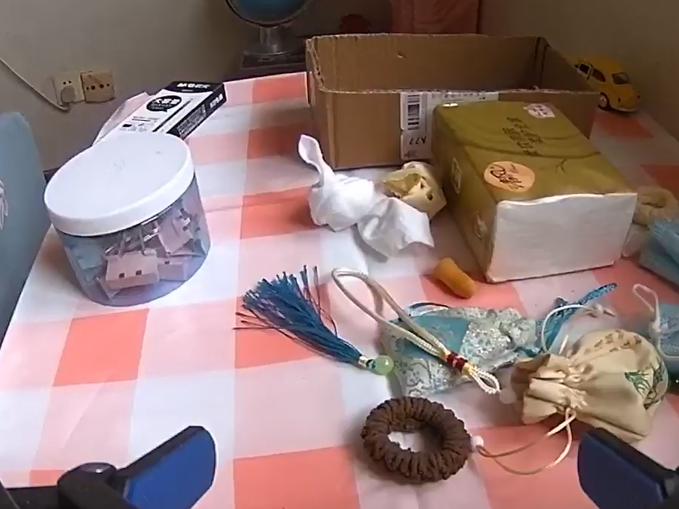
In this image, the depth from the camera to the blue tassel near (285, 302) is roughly 31.8 centimetres.
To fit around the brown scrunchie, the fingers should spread 4.8 centimetres.
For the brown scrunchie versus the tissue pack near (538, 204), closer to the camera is the brown scrunchie.
